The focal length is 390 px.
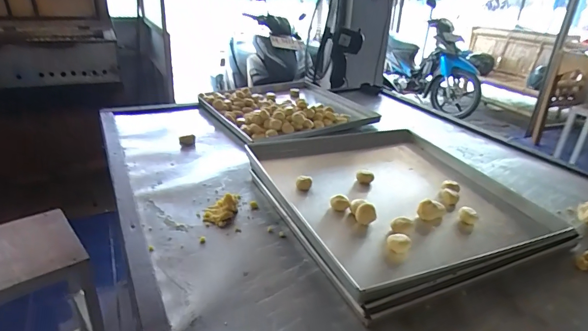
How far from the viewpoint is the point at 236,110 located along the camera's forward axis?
1.31 m

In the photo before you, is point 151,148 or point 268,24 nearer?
point 151,148

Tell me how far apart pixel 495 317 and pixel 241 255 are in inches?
16.59

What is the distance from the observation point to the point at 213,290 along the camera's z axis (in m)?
0.62

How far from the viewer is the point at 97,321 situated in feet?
3.94

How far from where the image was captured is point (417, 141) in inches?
41.29

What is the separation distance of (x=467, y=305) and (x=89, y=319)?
1103 mm

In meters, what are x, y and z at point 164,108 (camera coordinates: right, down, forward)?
(-0.450, -0.200, 1.351)

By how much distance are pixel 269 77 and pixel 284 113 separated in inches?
49.70

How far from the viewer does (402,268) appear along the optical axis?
66.3cm

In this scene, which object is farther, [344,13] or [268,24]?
[268,24]

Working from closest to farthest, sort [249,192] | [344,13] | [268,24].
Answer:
[249,192]
[344,13]
[268,24]

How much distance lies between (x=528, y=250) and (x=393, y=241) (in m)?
0.24

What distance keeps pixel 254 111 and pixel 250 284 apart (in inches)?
28.69

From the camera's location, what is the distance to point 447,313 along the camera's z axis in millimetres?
588

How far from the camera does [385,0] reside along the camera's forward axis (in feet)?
6.14

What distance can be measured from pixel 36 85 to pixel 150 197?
5.614 feet

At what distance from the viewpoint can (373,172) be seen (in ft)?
2.90

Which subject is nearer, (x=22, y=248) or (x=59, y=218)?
(x=22, y=248)

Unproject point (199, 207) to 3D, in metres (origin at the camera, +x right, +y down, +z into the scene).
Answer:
(-0.199, 0.089, 0.817)

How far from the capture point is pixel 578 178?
1.03 m

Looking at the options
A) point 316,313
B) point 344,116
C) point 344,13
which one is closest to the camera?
point 316,313

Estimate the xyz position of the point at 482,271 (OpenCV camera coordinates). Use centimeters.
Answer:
(31.5, 17.7, 64.9)
